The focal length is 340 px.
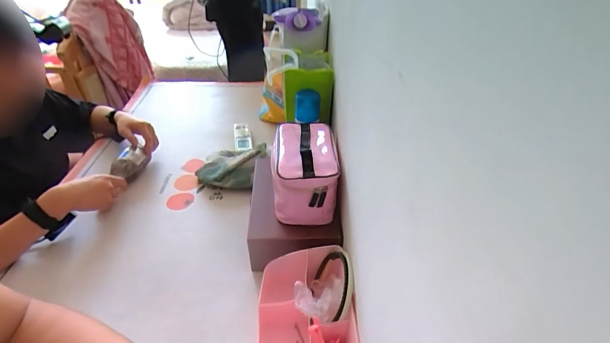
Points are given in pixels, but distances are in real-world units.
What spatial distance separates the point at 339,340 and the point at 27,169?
0.843m

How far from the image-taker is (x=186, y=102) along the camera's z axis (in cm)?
125.2

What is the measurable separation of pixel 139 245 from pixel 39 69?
1.522ft

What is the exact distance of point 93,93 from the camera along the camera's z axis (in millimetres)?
1475

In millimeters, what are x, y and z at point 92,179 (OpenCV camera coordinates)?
(-462, 17, 745)

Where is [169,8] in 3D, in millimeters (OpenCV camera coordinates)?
(-957, -1153, 2429)

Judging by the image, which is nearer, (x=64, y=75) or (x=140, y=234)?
(x=140, y=234)

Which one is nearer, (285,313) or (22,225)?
(285,313)

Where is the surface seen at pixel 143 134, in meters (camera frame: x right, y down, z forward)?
(-0.438, -0.099, 0.930)

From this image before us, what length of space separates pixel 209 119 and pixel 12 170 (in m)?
0.534

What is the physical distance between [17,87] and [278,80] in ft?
2.369

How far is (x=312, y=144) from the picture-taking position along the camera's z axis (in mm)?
680

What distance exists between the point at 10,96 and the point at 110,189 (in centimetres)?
32.0

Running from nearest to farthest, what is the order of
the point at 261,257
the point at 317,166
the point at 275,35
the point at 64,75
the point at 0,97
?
the point at 317,166 → the point at 261,257 → the point at 0,97 → the point at 275,35 → the point at 64,75

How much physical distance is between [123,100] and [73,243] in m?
1.015

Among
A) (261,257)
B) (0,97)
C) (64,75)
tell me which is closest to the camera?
(261,257)

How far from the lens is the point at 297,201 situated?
625mm

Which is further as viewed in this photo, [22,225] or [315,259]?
[22,225]

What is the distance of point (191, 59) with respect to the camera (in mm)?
2021

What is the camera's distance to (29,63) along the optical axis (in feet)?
2.499

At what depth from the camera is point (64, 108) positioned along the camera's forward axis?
3.318ft

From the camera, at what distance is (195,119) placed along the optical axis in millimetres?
1170

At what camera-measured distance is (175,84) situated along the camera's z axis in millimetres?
1337
